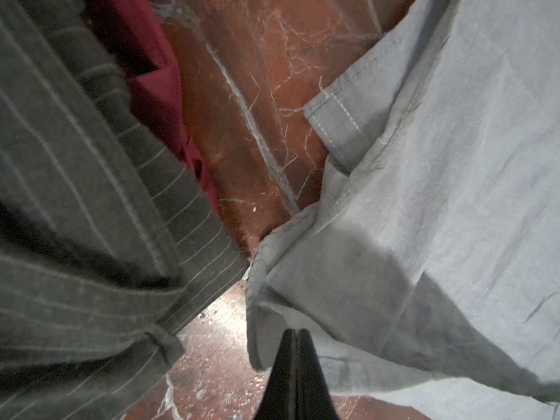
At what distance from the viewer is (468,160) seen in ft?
0.54

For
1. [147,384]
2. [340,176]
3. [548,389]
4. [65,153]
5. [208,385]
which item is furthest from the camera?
[548,389]

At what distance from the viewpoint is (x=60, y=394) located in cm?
9.6

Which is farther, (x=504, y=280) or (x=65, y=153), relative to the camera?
(x=504, y=280)

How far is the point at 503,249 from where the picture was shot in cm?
19.1

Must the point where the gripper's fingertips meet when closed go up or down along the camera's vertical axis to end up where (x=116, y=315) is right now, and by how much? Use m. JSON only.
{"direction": "up", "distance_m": 0.018}

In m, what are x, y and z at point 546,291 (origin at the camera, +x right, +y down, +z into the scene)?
(0.258, 0.073, 0.208)

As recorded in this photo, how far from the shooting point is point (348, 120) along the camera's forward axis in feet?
0.52

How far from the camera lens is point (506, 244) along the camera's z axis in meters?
0.19

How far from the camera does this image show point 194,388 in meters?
0.18

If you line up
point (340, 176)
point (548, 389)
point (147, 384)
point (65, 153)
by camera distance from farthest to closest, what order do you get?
point (548, 389), point (340, 176), point (147, 384), point (65, 153)

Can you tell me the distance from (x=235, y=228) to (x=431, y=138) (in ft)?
0.49

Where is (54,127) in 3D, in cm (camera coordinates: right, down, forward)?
(-6.9, -2.4, 7.8)

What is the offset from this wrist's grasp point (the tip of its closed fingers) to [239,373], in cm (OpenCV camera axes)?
(-3.7, 6.6, 8.9)

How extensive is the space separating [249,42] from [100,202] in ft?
0.39

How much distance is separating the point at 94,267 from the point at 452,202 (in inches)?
8.36

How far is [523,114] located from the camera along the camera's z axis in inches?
6.68

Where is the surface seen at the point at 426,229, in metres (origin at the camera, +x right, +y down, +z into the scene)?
(0.110, 0.014, 0.169)

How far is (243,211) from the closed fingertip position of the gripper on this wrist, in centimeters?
9.0

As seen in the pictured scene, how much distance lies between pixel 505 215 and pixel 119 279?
0.871 ft

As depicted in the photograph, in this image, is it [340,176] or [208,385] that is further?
[208,385]

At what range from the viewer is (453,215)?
17.4cm

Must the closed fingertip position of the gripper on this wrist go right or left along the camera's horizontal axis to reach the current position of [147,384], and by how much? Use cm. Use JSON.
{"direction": "left", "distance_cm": 6.4}

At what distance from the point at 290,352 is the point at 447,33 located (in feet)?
0.63

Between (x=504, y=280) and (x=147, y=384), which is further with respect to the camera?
(x=504, y=280)

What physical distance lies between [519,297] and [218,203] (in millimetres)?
280

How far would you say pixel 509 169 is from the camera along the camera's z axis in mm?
178
